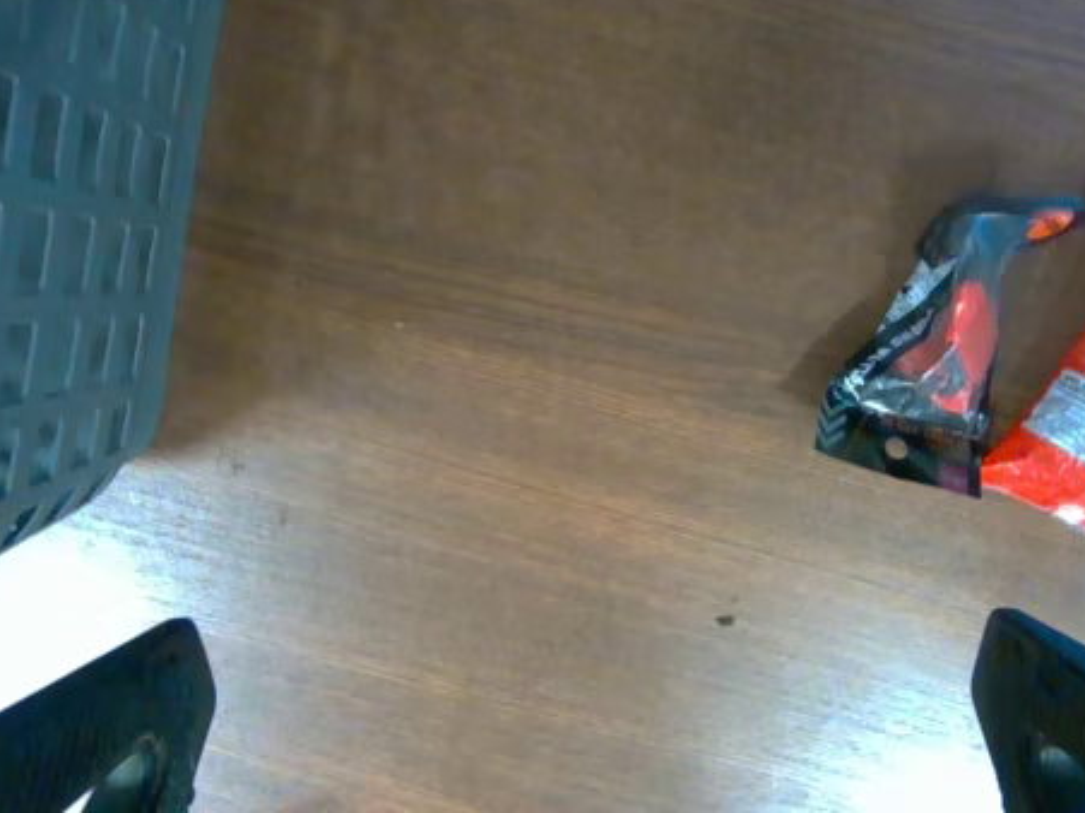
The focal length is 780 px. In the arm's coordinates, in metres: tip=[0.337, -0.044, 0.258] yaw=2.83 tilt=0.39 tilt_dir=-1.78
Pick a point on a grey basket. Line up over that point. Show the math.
Grey basket: pixel (22, 54)
Where the gripper would land: (621, 418)
Offset right in the image ~ -0.174 m
Offset up in the image ~ 0.118 m
Image right, in the arm's axes = (cos(yaw), sin(yaw)) = (cos(2.83), sin(2.83)) = (-0.952, 0.307)
Image up, in the arm's axes = (-sin(yaw), cos(yaw)) = (-0.307, -0.952)
Move = offset right * image right + offset up * image up = -0.174 * (-0.952, 0.307) + 0.118 * (-0.307, -0.952) = (0.129, -0.166) m
Goal = tip + move = (0.337, -0.044) + (0.129, -0.166) = (0.466, -0.210) m
Length of the move = sqrt(0.129**2 + (-0.166)**2) = 0.210 m
Lined up before the move (within 0.02 m)? 0.210 >= 0.02, so no
